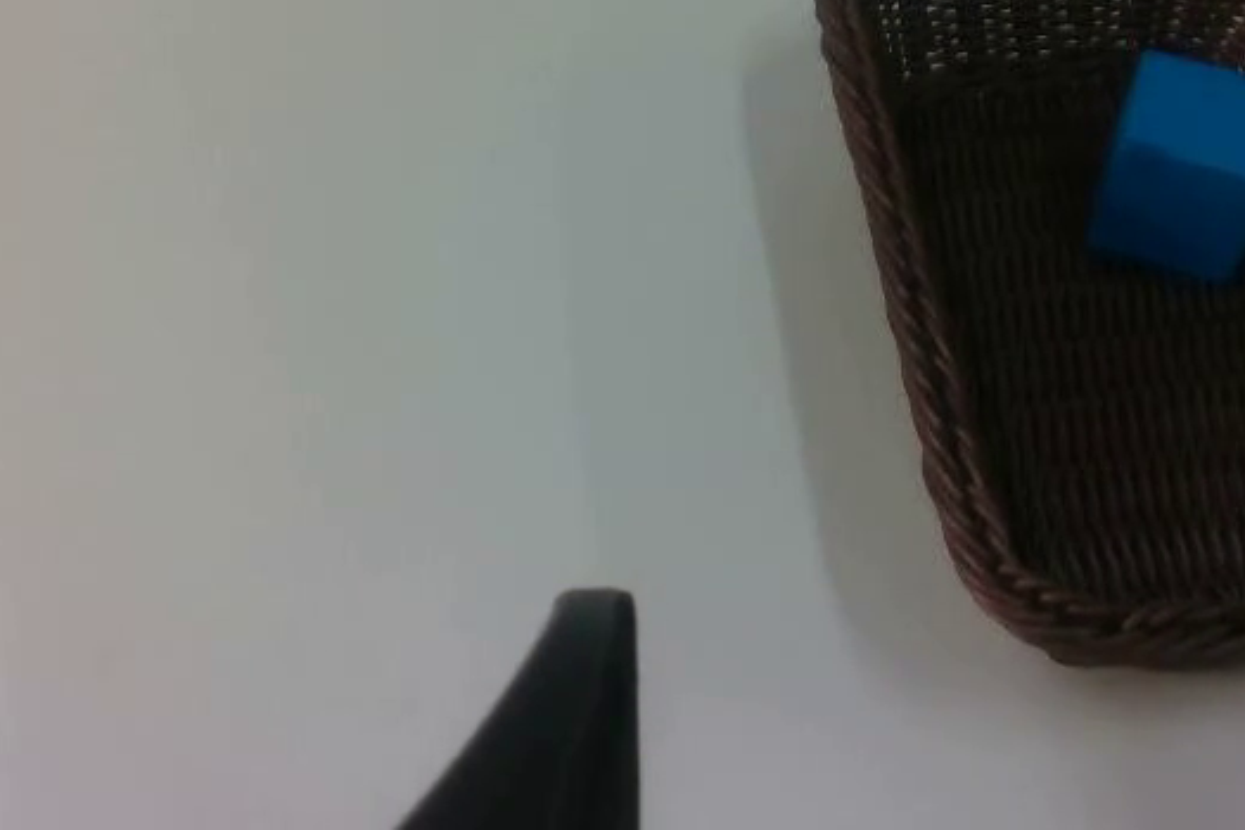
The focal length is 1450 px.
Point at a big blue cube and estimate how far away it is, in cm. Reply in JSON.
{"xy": [1189, 162], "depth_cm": 46.2}
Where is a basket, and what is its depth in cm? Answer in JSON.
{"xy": [914, 354], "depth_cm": 41.2}
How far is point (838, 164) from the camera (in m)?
0.56
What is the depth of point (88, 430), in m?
0.49
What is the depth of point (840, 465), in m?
0.47
